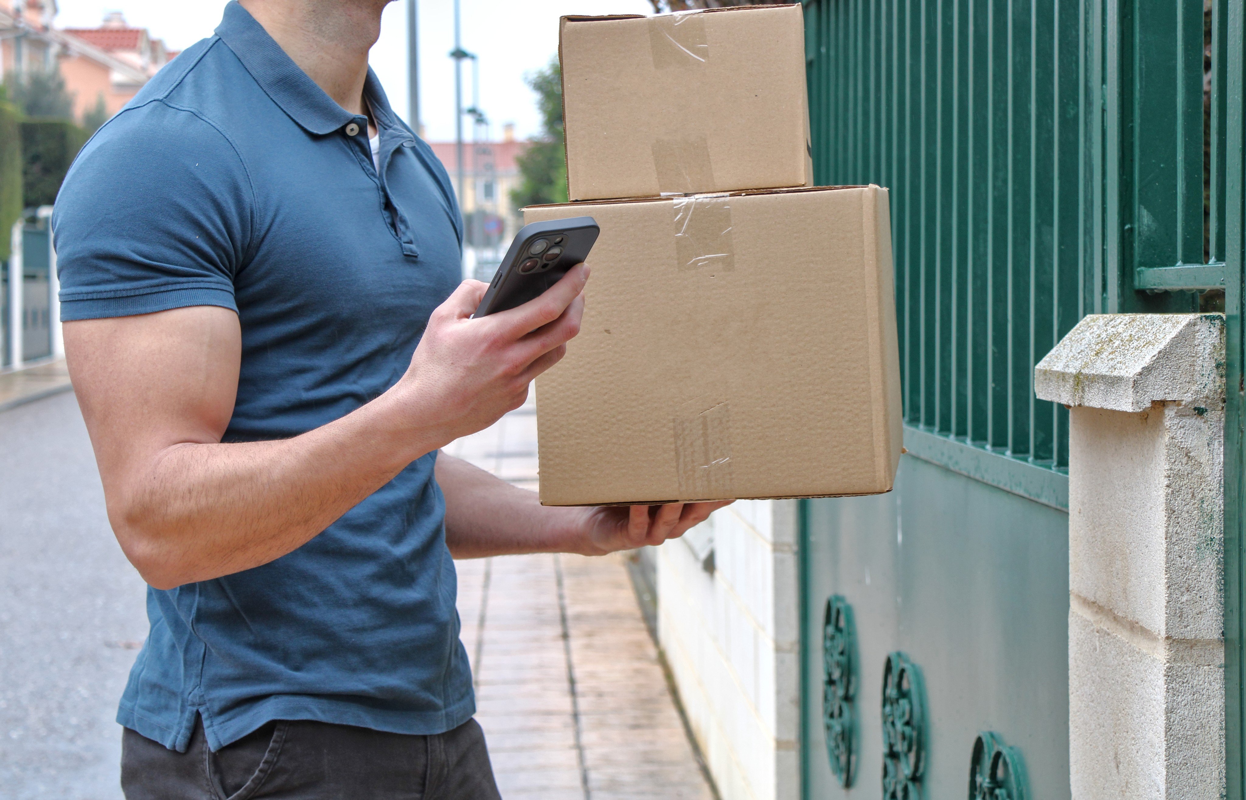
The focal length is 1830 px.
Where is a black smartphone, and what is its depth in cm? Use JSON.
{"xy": [538, 261], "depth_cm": 130.6}
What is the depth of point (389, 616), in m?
1.64
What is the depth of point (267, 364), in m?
1.56
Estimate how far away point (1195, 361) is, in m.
1.33
